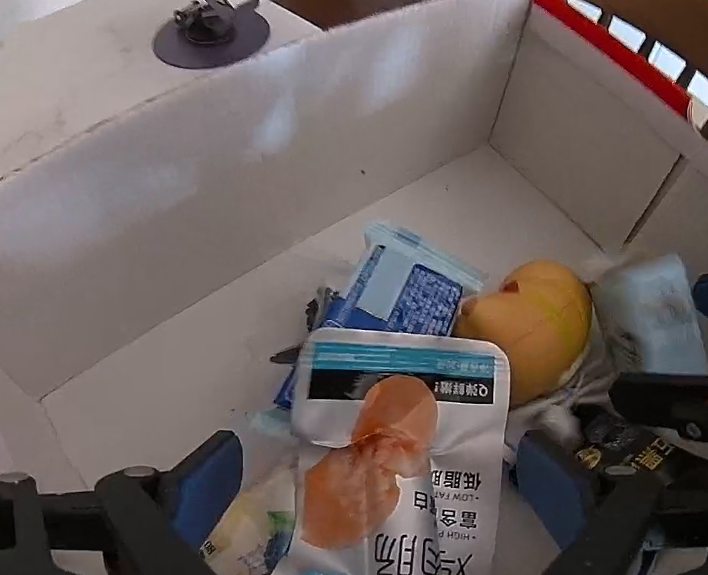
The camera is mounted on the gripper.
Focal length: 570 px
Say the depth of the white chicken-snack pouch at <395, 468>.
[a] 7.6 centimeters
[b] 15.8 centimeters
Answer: [b] 15.8 centimeters
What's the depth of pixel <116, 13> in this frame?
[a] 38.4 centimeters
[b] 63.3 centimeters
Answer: [a] 38.4 centimeters
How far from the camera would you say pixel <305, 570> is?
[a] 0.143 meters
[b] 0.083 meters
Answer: [a] 0.143 meters
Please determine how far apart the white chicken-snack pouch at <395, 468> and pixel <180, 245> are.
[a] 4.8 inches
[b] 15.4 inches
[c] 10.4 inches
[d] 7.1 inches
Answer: [a] 4.8 inches
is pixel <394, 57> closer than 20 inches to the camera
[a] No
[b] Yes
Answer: [b] Yes
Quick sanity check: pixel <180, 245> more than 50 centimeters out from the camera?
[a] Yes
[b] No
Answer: [b] No
